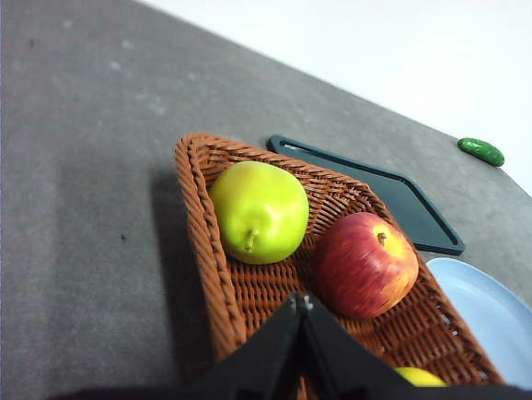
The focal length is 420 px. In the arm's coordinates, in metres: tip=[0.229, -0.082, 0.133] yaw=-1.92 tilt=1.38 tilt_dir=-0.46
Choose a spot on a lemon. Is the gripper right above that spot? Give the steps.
Lemon: at (421, 376)
Spot straight below the gripper: below the image
Offset right in the image ≈ 0.112 m
Offset up in the image ≈ 0.054 m
Image right, in the arm's axes = (cos(yaw), sin(yaw)) = (cos(-1.92), sin(-1.92)) = (-0.342, -0.940)
Image up, in the arm's axes = (-sin(yaw), cos(yaw)) = (0.940, -0.342)
Move = offset right · image right + offset up · image up = 0.112 · (-0.342, -0.940) + 0.054 · (0.940, -0.342) = (0.012, -0.124) m
Goal = tip + move = (0.229, -0.082) + (0.012, -0.124) = (0.241, -0.206) m
Distance to move = √(0.012² + (-0.124)²) = 0.125 m
Lined up (within 0.02 m)? 0.125 ≥ 0.02, so no
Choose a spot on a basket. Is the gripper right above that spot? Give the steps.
Basket: at (207, 243)
Spot straight below the gripper: below the image
Offset right in the image ≈ -0.025 m
Offset up in the image ≈ 0.084 m
Image right, in the arm's axes = (cos(yaw), sin(yaw)) = (cos(-1.92), sin(-1.92)) = (-0.342, -0.940)
Image up, in the arm's axes = (-sin(yaw), cos(yaw)) = (0.940, -0.342)
Move = offset right · image right + offset up · image up = -0.025 · (-0.342, -0.940) + 0.084 · (0.940, -0.342) = (0.088, -0.005) m
Goal = tip + move = (0.229, -0.082) + (0.088, -0.005) = (0.317, -0.087) m
Distance to move = √(0.088² + (-0.005)²) = 0.088 m
Lined up (within 0.02 m)? 0.088 ≥ 0.02, so no
